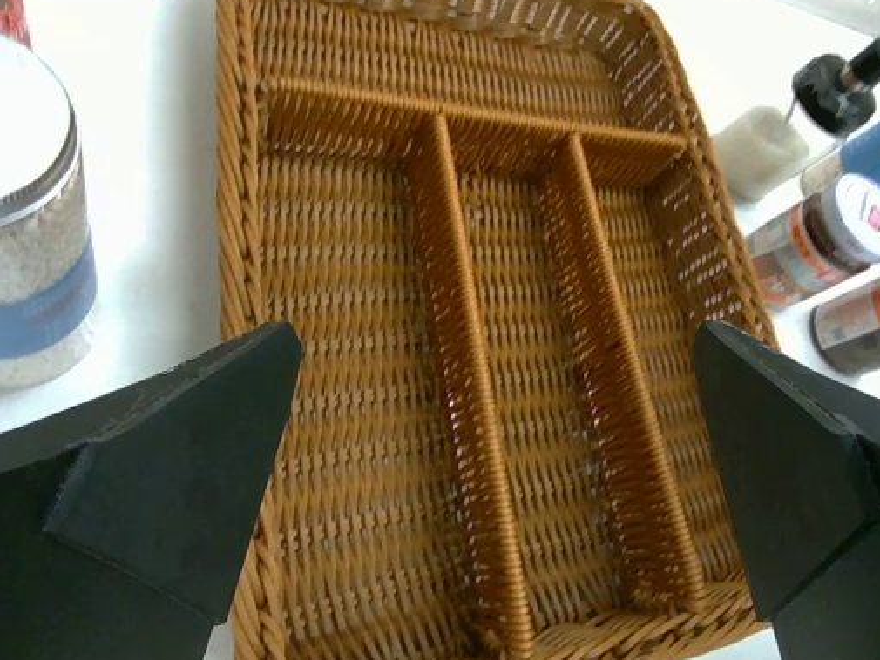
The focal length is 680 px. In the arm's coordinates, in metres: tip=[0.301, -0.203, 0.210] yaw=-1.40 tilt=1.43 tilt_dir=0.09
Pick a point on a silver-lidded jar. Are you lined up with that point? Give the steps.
Silver-lidded jar: pixel (33, 286)
Going straight down, the gripper lands at: (304, 494)
Offset right in the picture ≈ -0.106 m
Offset up in the picture ≈ 0.035 m
Picture right, in the arm's axes = (cos(yaw), sin(yaw)) = (cos(-1.40), sin(-1.40)) = (0.170, -0.985)
Picture up, in the arm's axes = (-sin(yaw), cos(yaw)) = (0.985, 0.170)
Move = offset right × picture right + offset up × picture up = -0.106 × (0.170, -0.985) + 0.035 × (0.985, 0.170) = (0.016, 0.110) m
Goal = tip + move = (0.301, -0.203) + (0.016, 0.110) = (0.317, -0.093) m
Distance to move = √(0.016² + 0.110²) = 0.111 m
Lined up (within 0.02 m)? 0.111 ≥ 0.02, so no
